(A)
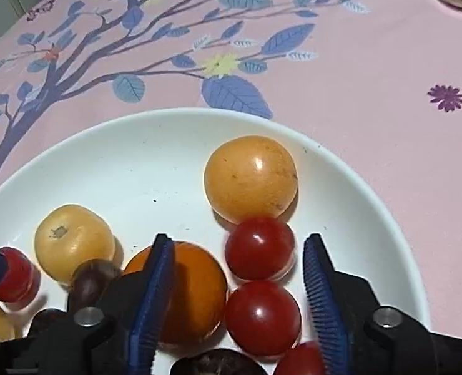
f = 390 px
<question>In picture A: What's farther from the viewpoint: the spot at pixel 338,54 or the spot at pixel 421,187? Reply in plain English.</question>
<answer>As for the spot at pixel 338,54 and the spot at pixel 421,187, the farther away is the spot at pixel 338,54.</answer>
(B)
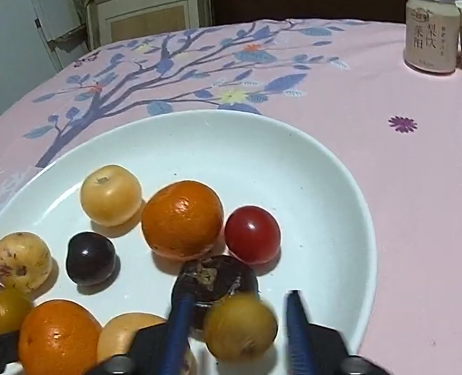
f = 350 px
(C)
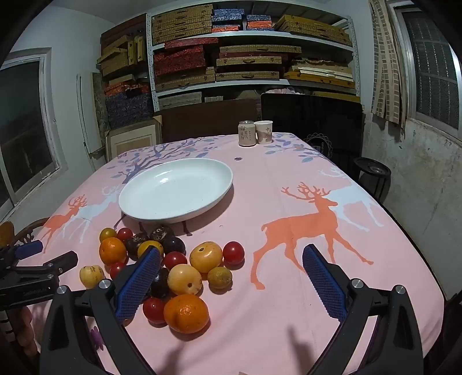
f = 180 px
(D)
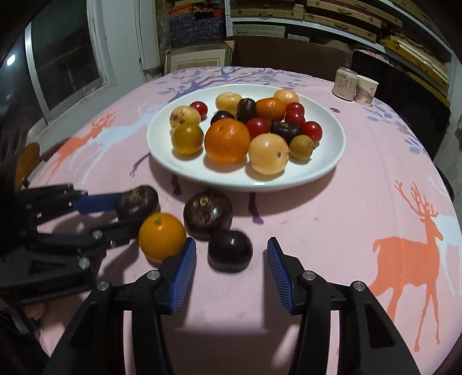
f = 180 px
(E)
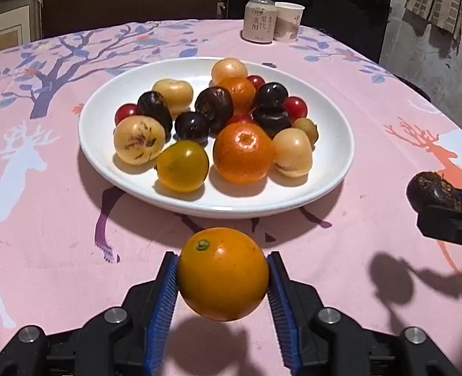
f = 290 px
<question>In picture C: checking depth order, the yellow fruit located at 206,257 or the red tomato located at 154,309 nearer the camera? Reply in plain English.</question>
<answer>Of the two, the yellow fruit located at 206,257 and the red tomato located at 154,309, the one nearest the camera is the red tomato.</answer>
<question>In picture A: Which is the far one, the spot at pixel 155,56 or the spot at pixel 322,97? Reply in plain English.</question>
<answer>Measured from the camera, the farther of the spot at pixel 155,56 and the spot at pixel 322,97 is the spot at pixel 155,56.</answer>
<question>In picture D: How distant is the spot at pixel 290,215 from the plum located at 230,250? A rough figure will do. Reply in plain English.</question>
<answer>The 3D distance between the plum located at 230,250 and the spot at pixel 290,215 comes to 7 centimetres.</answer>
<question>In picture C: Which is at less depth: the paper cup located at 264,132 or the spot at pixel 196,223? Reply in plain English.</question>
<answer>The nearer to the camera, of the paper cup located at 264,132 and the spot at pixel 196,223, is the spot at pixel 196,223.</answer>
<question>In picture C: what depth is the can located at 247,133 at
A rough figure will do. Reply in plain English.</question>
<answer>The can located at 247,133 appears at a camera distance of 62 centimetres.</answer>
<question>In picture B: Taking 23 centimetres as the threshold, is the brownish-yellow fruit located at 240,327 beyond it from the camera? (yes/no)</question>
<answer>no</answer>
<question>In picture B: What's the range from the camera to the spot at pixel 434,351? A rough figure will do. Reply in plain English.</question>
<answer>The depth of the spot at pixel 434,351 is 13 centimetres.</answer>
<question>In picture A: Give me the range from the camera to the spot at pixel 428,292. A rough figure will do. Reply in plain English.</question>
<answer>By my estimate, the spot at pixel 428,292 is 16 centimetres from the camera.</answer>
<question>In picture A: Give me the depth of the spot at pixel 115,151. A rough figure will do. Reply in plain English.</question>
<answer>The z-distance from the camera to the spot at pixel 115,151 is 22 centimetres.</answer>
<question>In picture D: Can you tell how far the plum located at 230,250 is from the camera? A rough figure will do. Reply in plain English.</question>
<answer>The distance from the camera to the plum located at 230,250 comes out to 11 centimetres.</answer>
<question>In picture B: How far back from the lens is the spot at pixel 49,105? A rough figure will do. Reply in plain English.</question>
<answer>The range from the camera to the spot at pixel 49,105 is 46 centimetres.</answer>
